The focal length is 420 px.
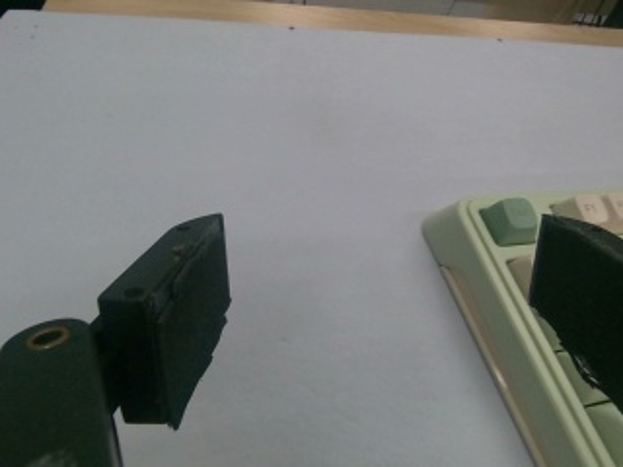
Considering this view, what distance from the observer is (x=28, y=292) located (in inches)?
6.44

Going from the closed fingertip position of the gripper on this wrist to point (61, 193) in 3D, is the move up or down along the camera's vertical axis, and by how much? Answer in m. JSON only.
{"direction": "up", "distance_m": 0.020}

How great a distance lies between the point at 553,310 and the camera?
0.292 feet

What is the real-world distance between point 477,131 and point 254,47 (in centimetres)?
17.3

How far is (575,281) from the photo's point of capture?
3.28 inches

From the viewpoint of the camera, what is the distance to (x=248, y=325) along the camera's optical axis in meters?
0.164

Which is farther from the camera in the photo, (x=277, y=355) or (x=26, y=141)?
(x=26, y=141)

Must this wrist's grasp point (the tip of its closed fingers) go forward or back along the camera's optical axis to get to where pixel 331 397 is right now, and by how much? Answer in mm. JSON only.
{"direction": "forward", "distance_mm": 39}

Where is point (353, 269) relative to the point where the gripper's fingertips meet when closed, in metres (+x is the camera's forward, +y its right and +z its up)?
(0.078, 0.002, -0.014)

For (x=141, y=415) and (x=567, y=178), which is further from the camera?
(x=567, y=178)

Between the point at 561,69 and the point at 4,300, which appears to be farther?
the point at 561,69

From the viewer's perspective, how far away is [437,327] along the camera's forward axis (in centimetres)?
17.3

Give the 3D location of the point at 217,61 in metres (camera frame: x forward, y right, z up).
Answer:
(0.295, -0.065, 0.119)

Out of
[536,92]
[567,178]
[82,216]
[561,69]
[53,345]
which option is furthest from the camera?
[561,69]

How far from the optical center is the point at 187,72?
0.281m

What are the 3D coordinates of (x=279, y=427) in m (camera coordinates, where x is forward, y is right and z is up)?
(0.141, -0.010, -0.064)

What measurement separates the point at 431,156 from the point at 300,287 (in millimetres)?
126

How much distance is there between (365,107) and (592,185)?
0.499ft

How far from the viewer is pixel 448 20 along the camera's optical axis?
16.74 inches

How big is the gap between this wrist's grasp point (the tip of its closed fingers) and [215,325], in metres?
0.046

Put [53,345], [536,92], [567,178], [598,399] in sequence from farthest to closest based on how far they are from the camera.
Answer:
[536,92] > [567,178] > [598,399] > [53,345]

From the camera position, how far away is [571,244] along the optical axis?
0.277 ft

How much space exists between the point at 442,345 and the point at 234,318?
84mm

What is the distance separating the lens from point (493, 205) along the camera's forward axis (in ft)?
0.569

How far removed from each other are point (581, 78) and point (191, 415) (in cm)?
39.9

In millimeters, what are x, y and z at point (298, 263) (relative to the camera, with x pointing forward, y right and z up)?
(187, -5, -13)
